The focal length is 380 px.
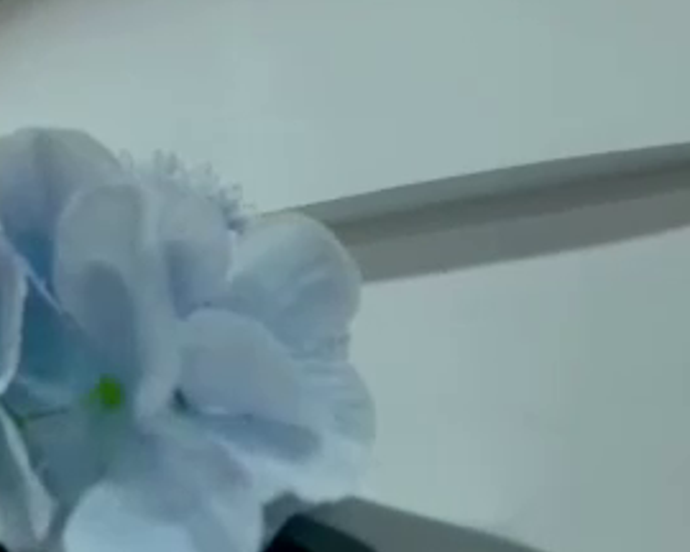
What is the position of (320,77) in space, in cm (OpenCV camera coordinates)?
(-3.0, -48.4, 93.4)

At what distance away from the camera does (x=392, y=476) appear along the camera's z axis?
857 millimetres

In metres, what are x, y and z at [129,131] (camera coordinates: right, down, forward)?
(-0.551, -0.409, 0.900)

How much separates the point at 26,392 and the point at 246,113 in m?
0.970

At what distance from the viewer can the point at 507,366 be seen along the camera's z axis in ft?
3.045

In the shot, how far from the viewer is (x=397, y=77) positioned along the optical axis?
931mm

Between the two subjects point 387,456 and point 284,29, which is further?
point 284,29

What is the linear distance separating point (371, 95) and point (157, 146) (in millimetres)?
545

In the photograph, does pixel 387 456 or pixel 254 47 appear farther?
pixel 254 47

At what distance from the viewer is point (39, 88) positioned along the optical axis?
0.956 meters

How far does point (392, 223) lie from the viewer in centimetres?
99.9

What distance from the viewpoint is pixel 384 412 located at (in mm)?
893

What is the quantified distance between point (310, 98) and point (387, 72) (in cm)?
19.5

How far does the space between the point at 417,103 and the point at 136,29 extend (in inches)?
35.11

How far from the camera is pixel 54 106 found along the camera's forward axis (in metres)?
0.934

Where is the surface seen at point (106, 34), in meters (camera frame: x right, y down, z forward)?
(-0.714, -0.848, 1.004)

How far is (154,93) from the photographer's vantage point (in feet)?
3.053

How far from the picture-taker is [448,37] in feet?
3.163

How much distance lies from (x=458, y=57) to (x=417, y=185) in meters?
0.363

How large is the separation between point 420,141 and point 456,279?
12.48 inches
